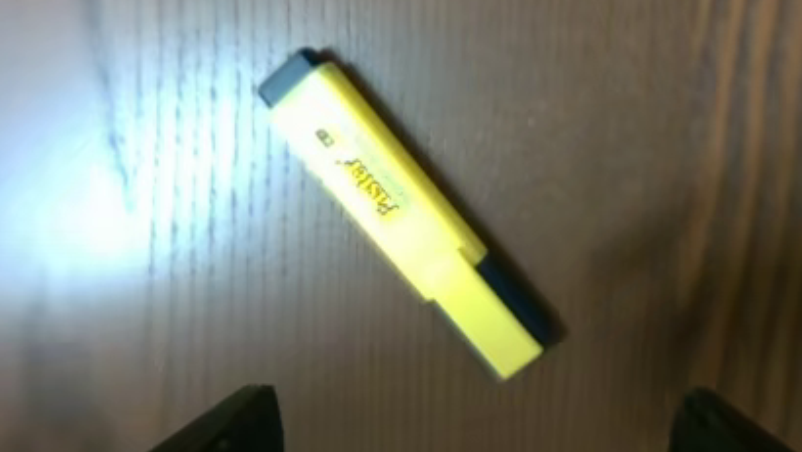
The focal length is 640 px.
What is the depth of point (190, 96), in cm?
20.4
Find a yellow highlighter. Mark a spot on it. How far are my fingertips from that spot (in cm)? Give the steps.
Where the fingertips would meet: at (463, 418), depth: about 9.5 cm
Yellow highlighter: at (345, 145), depth: about 18.8 cm
Ahead = object depth - fingertip depth = 18.8 - 9.5 = 9.3 cm
Right of the fingertips: about -3.6 cm
Down from the fingertips: about -4.8 cm
Straight-line distance = sqrt(ahead^2 + right^2 + down^2) = sqrt(9.3^2 + (-3.6)^2 + (-4.8)^2) = 11.1 cm
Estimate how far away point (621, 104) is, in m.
0.192
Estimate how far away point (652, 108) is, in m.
0.191
